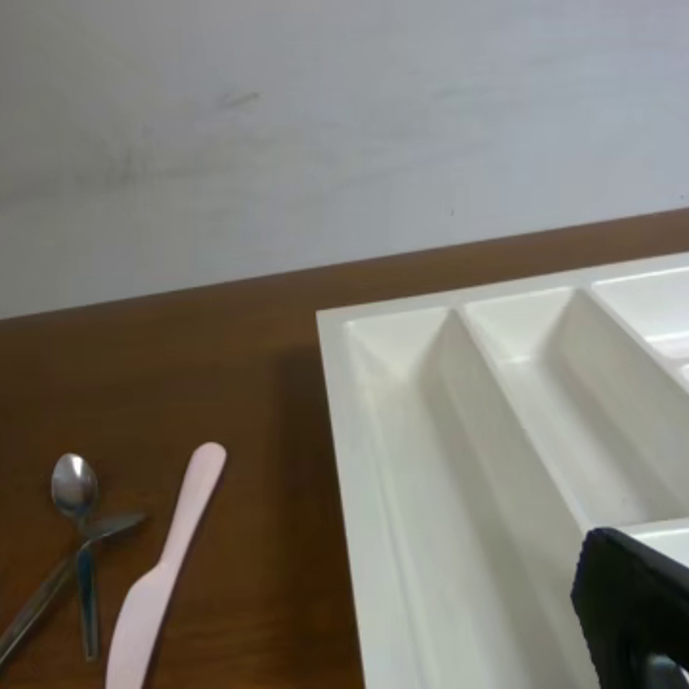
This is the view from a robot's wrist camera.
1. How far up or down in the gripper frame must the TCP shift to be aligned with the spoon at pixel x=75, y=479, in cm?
16.2 cm down.
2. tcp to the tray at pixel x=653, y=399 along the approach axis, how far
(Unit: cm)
About 21.6 cm.
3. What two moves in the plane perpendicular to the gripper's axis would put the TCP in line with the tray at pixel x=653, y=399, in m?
0.197 m right / 0.100 m down.
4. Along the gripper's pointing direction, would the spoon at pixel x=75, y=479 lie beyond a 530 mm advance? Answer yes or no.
No.
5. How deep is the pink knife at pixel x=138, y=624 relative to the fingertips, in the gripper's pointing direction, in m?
About 0.135 m.
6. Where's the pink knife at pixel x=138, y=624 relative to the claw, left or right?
Left.
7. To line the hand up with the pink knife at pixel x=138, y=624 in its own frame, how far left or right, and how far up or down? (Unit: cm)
7.1 cm left / 17.7 cm down.
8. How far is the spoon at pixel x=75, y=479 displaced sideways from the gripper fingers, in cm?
12.7 cm left.
